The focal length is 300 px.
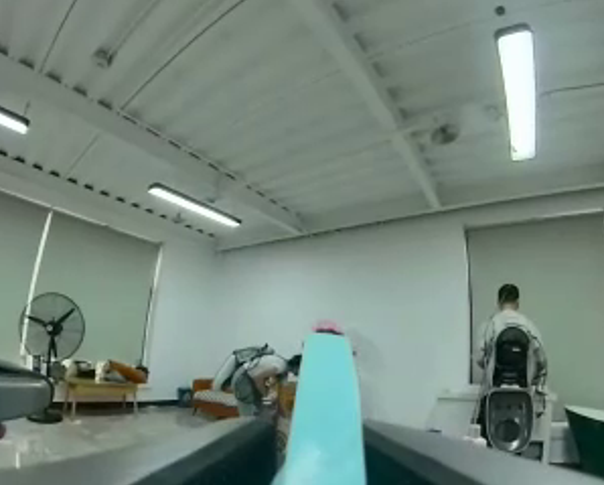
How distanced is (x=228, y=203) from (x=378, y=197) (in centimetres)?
199.5

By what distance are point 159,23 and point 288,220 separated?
281.1 cm

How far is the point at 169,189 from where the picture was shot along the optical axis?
3013 mm

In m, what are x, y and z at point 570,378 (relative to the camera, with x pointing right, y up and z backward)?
(2.591, -1.262, -2.181)

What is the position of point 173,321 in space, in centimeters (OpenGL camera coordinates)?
(-210.1, -125.7, -468.0)

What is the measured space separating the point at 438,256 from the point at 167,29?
10.692ft

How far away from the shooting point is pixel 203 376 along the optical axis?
479.9 centimetres

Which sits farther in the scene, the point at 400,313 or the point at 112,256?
the point at 112,256

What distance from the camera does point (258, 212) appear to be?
3.729 m

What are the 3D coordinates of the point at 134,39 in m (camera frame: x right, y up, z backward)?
(-1.094, 1.344, -1.711)

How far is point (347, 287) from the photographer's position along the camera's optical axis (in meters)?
3.831

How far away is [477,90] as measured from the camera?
6.271ft

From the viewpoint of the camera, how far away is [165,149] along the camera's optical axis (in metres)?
2.766

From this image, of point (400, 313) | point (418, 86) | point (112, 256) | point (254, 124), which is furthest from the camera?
point (112, 256)

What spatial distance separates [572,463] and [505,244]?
7.562 feet

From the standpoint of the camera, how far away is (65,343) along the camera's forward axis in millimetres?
2908

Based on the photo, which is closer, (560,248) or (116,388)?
(560,248)

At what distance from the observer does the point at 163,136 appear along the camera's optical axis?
274.3cm

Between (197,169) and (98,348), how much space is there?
3014mm

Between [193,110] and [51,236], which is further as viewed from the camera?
[51,236]

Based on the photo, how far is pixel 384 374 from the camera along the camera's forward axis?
318.3 centimetres

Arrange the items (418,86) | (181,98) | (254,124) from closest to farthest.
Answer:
1. (418,86)
2. (181,98)
3. (254,124)

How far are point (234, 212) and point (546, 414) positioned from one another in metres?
4.322
